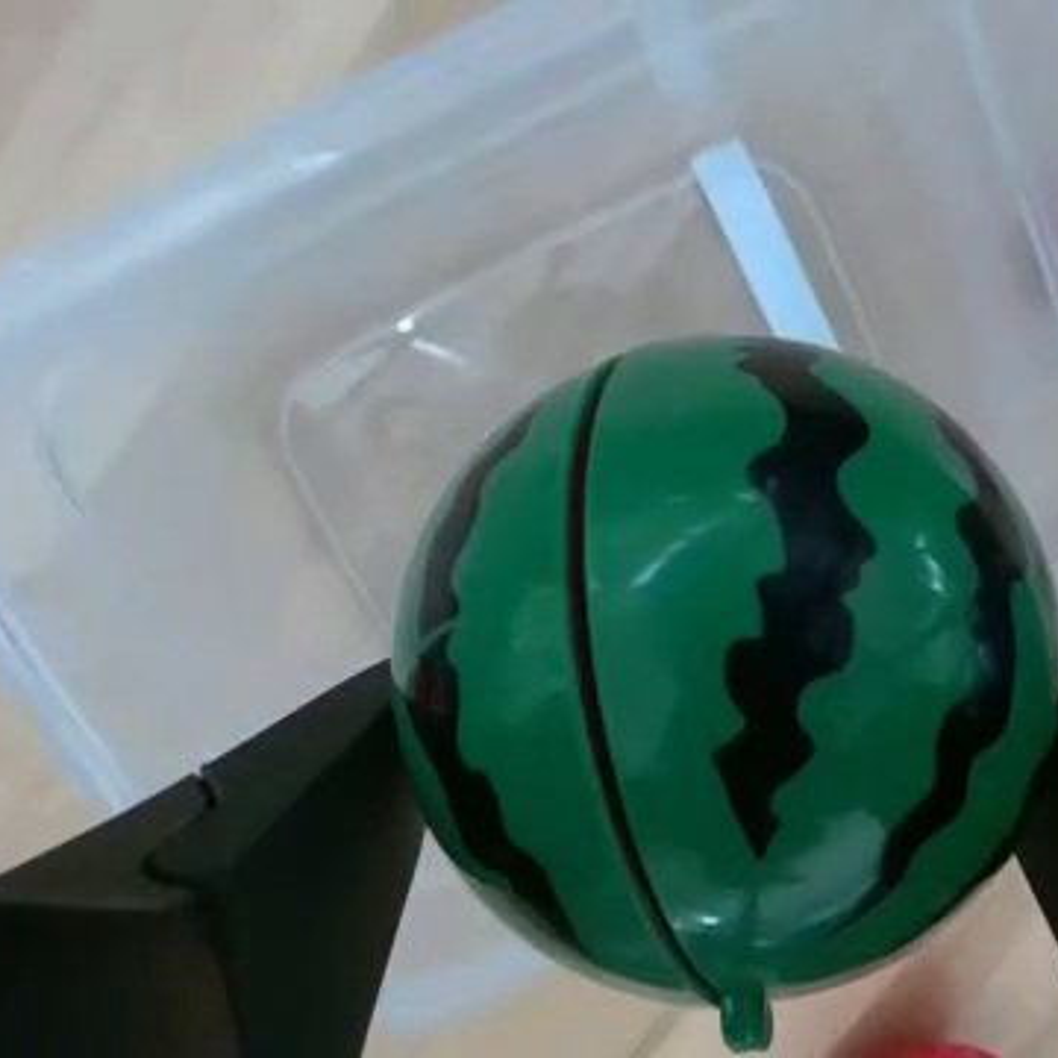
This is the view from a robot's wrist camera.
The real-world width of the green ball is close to 0.059 metres.
